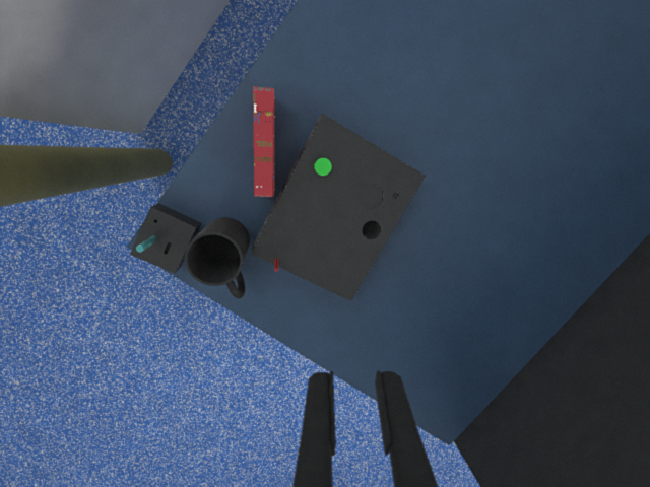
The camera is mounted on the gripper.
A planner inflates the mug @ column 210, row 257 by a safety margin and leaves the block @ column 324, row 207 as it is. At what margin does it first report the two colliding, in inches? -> 0.2 inches
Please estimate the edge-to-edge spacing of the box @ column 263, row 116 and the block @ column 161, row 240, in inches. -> 3.6 inches
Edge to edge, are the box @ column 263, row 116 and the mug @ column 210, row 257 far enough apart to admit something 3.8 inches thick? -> No
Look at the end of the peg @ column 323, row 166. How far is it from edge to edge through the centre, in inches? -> 0.8 inches
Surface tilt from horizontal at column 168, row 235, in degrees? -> 0°
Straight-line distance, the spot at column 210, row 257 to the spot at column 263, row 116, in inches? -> 8.3 inches
